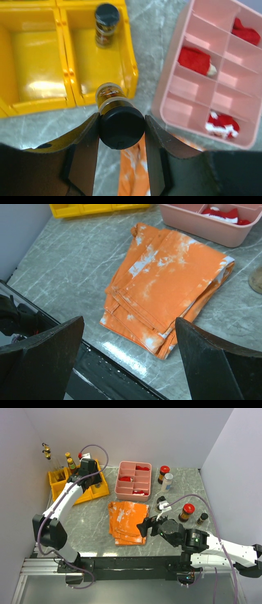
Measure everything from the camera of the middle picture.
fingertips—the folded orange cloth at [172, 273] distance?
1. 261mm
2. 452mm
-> 1. 261mm
